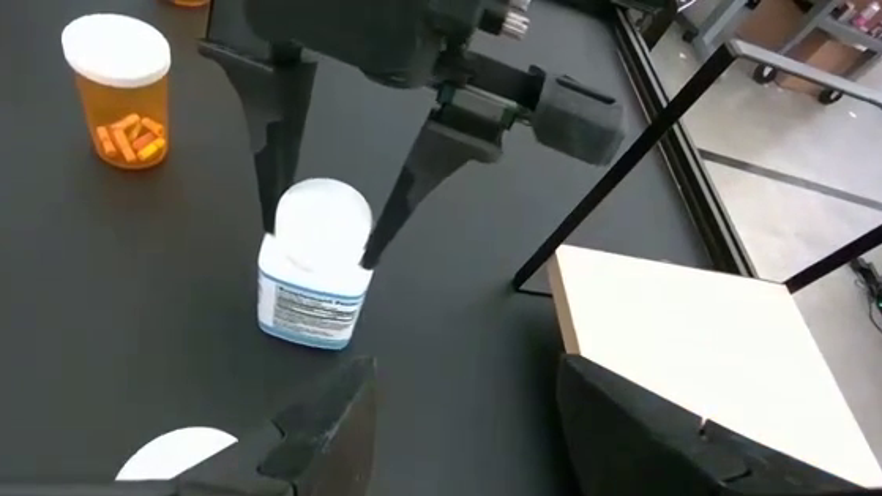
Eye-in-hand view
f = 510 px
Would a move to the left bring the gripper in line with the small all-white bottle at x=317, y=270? yes
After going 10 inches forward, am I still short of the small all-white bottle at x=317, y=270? no
